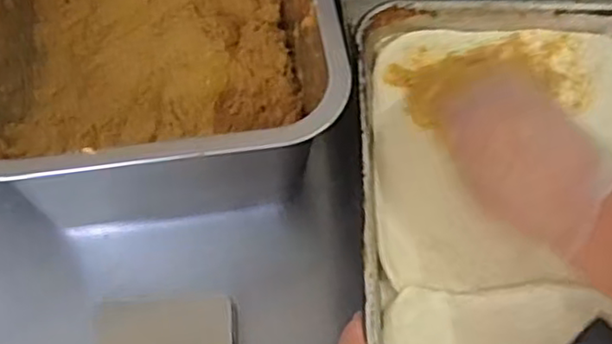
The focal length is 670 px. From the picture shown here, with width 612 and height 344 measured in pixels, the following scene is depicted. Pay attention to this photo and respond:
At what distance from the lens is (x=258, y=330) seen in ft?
1.68

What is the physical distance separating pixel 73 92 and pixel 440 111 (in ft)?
0.99

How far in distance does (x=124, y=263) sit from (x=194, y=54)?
182 millimetres

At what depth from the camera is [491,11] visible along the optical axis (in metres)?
0.50

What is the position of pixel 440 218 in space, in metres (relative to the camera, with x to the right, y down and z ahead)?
(0.083, 0.028, 0.443)

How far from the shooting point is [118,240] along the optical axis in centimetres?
53.0

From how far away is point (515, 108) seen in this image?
40.0cm

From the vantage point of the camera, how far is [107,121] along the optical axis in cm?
52.9

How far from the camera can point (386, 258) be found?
0.43 meters

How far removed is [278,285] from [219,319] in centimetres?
6.1

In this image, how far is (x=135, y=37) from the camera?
574mm

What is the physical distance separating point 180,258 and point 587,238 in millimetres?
297

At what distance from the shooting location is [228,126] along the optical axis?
20.45 inches

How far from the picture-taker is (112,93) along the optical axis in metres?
0.55

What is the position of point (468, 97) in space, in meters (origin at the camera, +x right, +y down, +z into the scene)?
(0.097, -0.047, 0.420)

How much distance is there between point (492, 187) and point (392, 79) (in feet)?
0.42

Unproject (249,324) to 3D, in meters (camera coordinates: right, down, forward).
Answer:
(-0.045, 0.113, 0.512)

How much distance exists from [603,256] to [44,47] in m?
0.46
